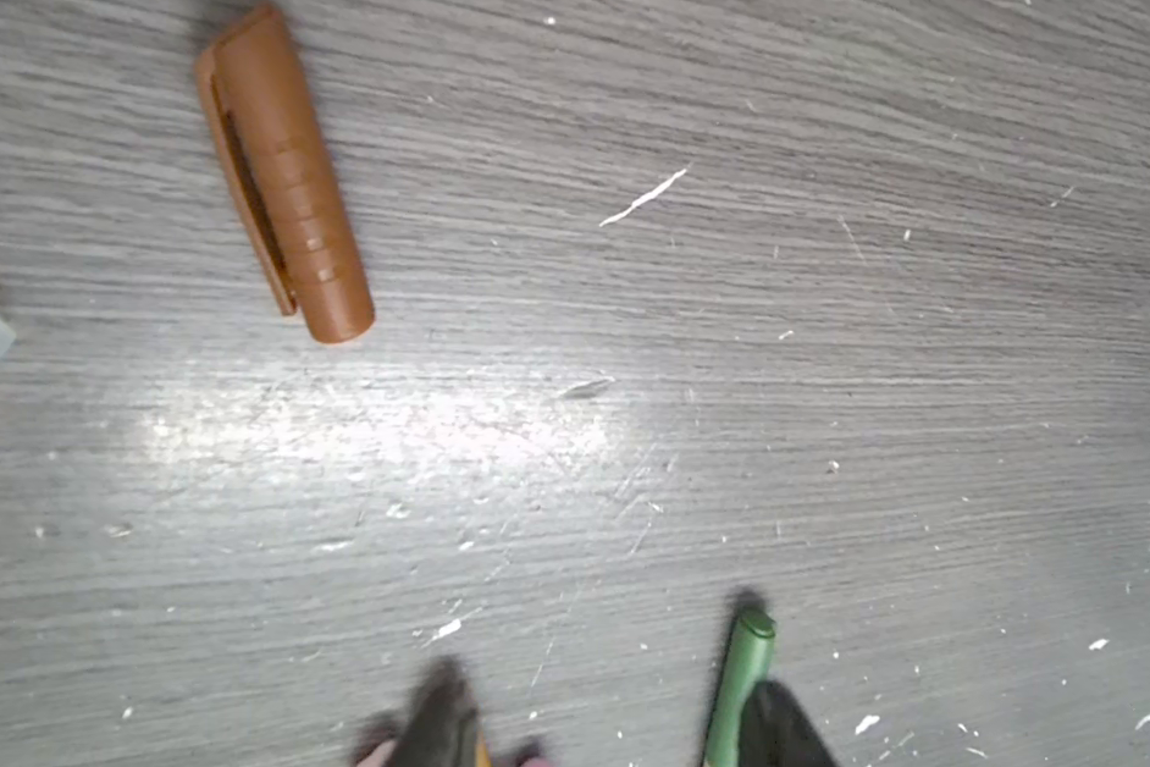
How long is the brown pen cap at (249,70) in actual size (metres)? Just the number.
0.055
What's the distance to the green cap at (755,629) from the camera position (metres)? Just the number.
0.252
